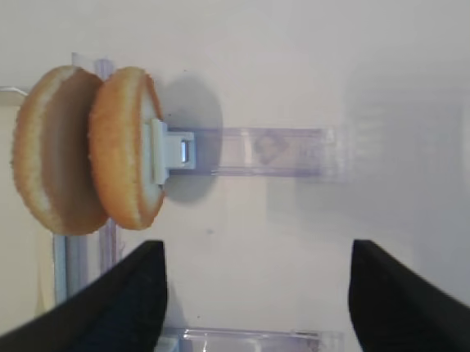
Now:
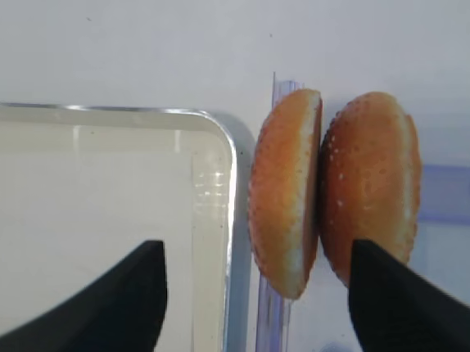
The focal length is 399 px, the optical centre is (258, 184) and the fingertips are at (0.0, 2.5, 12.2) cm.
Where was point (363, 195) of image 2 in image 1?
[97, 148]
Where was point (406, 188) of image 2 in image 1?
[126, 140]
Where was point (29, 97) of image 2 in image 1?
out of view
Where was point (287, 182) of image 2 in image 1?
[23, 140]
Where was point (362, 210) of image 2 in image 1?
[98, 160]
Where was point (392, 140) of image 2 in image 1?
[116, 104]
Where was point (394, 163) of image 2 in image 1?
[115, 122]
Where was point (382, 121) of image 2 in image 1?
[113, 90]
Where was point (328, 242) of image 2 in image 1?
[95, 190]
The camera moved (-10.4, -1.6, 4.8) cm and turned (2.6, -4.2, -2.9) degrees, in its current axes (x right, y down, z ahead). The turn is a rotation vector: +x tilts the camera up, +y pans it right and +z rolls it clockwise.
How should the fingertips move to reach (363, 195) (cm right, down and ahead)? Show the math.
Match in image 1: (97, 148)
Lens distortion: small
Corrected for the turn = (97, 148) rotated by (-2.6, 4.2, 2.9) degrees = (132, 160)
Parallax in x = 132 - 363 = -231 px
Pixels from centre = 132 - 258 = -126 px
Depth = (focal length * move right - pixels from centre * move ahead) / parallax = (399 * (-10.4) - (-126) * 4.8) / (-231) = (-4149.6 - (-604.8)) / (-231) = -3544.8 / (-231) = 15.3 cm
Right of the camera = (x - centre x) * depth / focal length = (363 - 258) * 15.3 / 399 = 4.0 cm
Down from the camera = (y - centre y) * depth / focal length = (195 - 184) * 15.3 / 399 = 0.4 cm
From the fingertips = (right, down, depth) - fingertips = (4.0, 0.4, 15.3) - (0.0, 2.5, 12.2) = (4.0, -2.1, 3.1) cm
Between the fingers? no
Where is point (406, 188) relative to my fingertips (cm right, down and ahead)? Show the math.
Match in image 1: (126, 140)
Lens distortion: small
Corrected for the turn = (126, 140) rotated by (-2.6, 4.2, 2.9) degrees = (160, 153)
Parallax in x = 160 - 406 = -246 px
Pixels from centre = 160 - 258 = -98 px
Depth = (focal length * move right - pixels from centre * move ahead) / parallax = (399 * (-10.4) - (-98) * 4.8) / (-246) = (-4149.6 - (-470.4)) / (-246) = -3679.2 / (-246) = 15.0 cm
Right of the camera = (x - centre x) * depth / focal length = (406 - 258) * 15.0 / 399 = 5.6 cm
Down from the camera = (y - centre y) * depth / focal length = (188 - 184) * 15.0 / 399 = 0.2 cm
From the fingertips = (right, down, depth) - fingertips = (5.6, 0.2, 15.0) - (0.0, 2.5, 12.2) = (5.6, -2.3, 2.8) cm
Between the fingers? no
